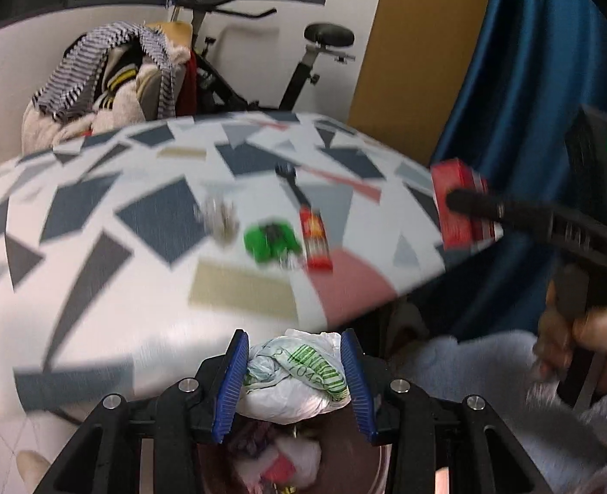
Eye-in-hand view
Distance from the patterned table at (78, 282) to the crumpled plastic bag at (294, 380)? Tell me briefly.
Answer:
Around 20.5 cm.
Say the depth of the point at (157, 160). Tell me briefly.
Answer:
Looks like 35.3 cm.
So how far away from us is the crumpled plastic bag at (294, 380) in this picture? Tell me briefly.
Answer:
11.0 cm from the camera.
Quick one: depth of the point at (516, 258)? Answer in a sentence.
Answer:
That's 39.5 cm.
distance camera the point at (416, 203)
Tell me briefly.
Answer:
38.6 cm, roughly.
Taking 40 cm as the threshold, is the patterned table at (78, 282) beyond it from the camera? (Y/N)
Answer:
N
Which is nearest the camera out of the point at (287, 97) and the point at (137, 265)? Answer in a sentence.
Answer:
The point at (137, 265) is in front.
depth from camera for the point at (203, 317)
Answer in a sentence.
Answer:
The camera is 18.0 cm from the point at (203, 317).
